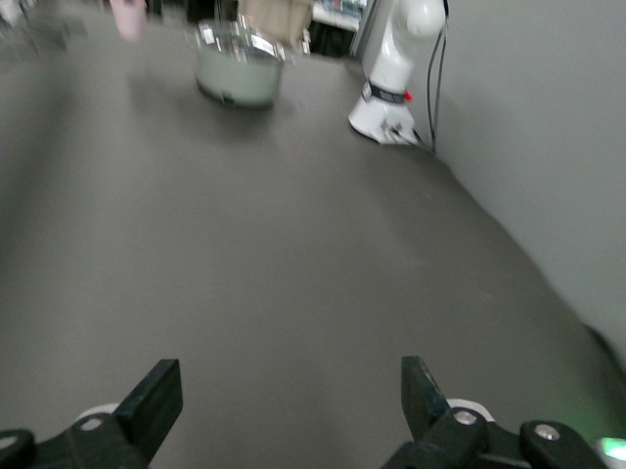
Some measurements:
In this image, the depth of the spot at pixel column 4, row 239 is roughly five hundred twenty-six millimetres.
Of the spot at pixel column 339, row 88 and the spot at pixel column 39, row 168, the camera is closer to the spot at pixel column 39, row 168.
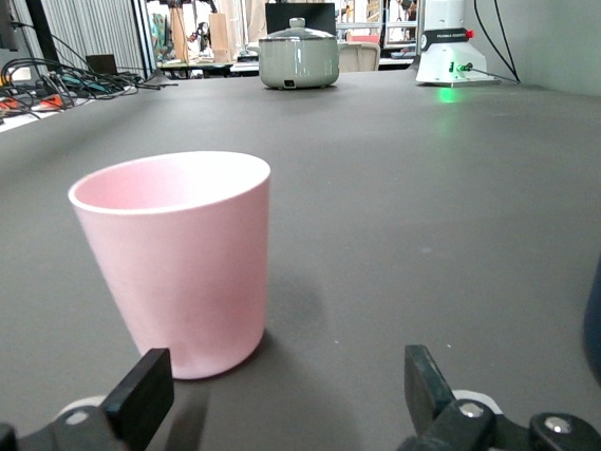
In this image, the depth of the spot at pixel column 277, row 236 is roughly two hundred ninety-six millimetres.
Of the spot at pixel column 595, row 443 and the spot at pixel column 540, row 200, the camera is closer to the spot at pixel column 595, row 443.
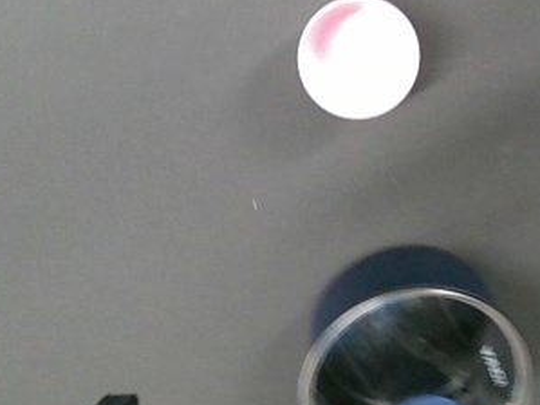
In this image, the depth of the spot at pixel column 502, row 221 is roughly five hundred fifty-two millimetres.
